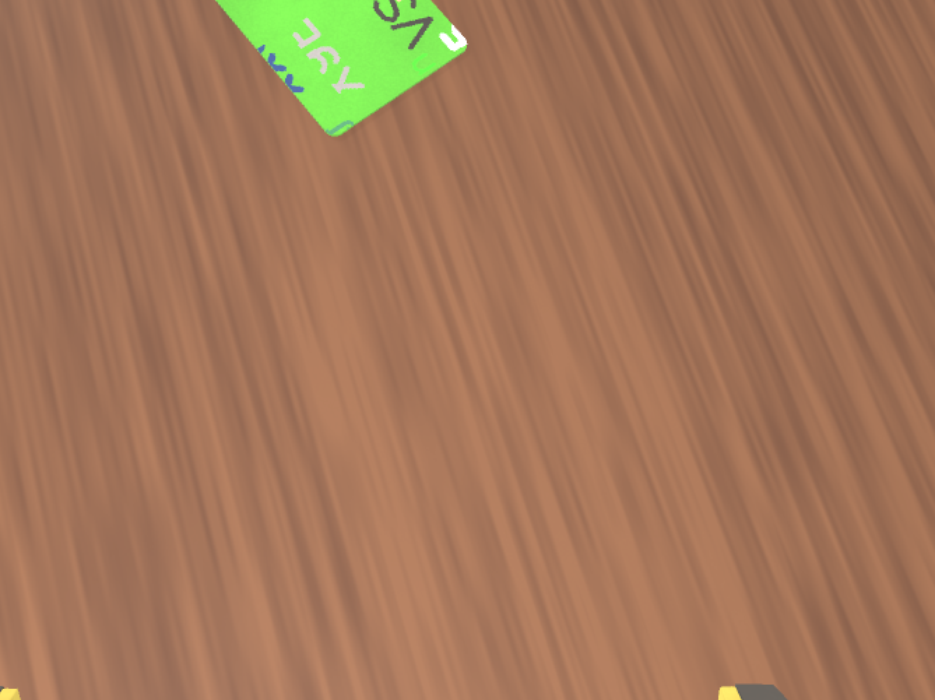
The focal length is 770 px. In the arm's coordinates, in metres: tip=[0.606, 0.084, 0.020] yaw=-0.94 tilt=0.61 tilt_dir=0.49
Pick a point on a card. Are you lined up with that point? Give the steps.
Card: pixel (336, 30)
Where the gripper would land if it went straight down: (367, 617)
Error right in the picture ≈ -0.012 m
Error up in the picture ≈ 0.171 m
Picture right, in the arm's axes = (cos(yaw), sin(yaw)) = (cos(-0.94), sin(-0.94)) = (0.590, -0.808)
Picture up, in the arm's axes = (-sin(yaw), cos(yaw)) = (0.808, 0.590)
Move = error right · picture right + error up · picture up = -0.012 · (0.590, -0.808) + 0.171 · (0.808, 0.590) = (0.131, 0.111) m
Target = tip + move = (0.606, 0.084) + (0.131, 0.111) = (0.737, 0.195) m
Distance to move = √(0.131² + 0.111²) = 0.172 m
Lined up (within 0.02 m)? 0.172 ≥ 0.02, so no
